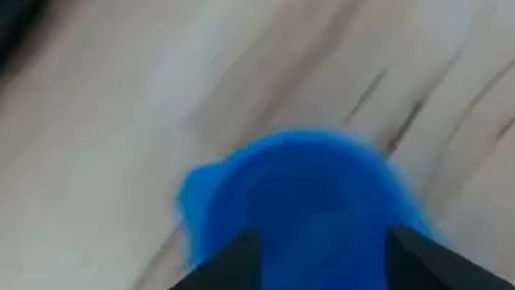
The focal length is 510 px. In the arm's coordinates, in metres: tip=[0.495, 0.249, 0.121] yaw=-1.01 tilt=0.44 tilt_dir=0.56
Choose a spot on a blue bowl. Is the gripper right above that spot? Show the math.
Blue bowl: at (301, 234)
Going straight down, the gripper lands at: (306, 235)
Gap right in the picture ≈ -0.002 m
Gap up in the picture ≈ 0.001 m
Picture right, in the arm's axes = (cos(yaw), sin(yaw)) = (cos(-1.01), sin(-1.01)) = (0.532, -0.847)
Picture up, in the arm's axes = (-sin(yaw), cos(yaw)) = (0.847, 0.532)
Move = gap right × picture right + gap up × picture up = -0.002 × (0.532, -0.847) + 0.001 × (0.847, 0.532) = (0.000, 0.002) m
Goal = tip + move = (0.495, 0.249) + (0.000, 0.002) = (0.495, 0.251) m
Length of the move = √(0.000² + 0.002²) = 0.002 m
Lined up (within 0.02 m)? 0.002 < 0.02, so yes
